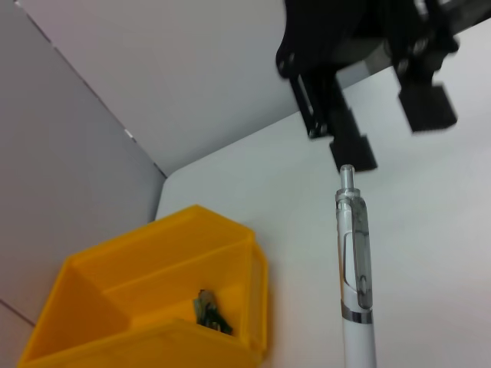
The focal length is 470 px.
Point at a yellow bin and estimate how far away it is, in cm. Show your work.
Location: (146, 283)
Opposite edges: (53, 286), (268, 286)
Apparent size = 268 − 53 = 215 px
Real size ≈ 23.6 cm
Depth = focal length × real size / apparent size = 470 × 23.6 / 215 = 51.6 cm
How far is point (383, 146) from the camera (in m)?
0.587
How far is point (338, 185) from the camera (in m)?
0.577
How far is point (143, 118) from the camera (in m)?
0.802
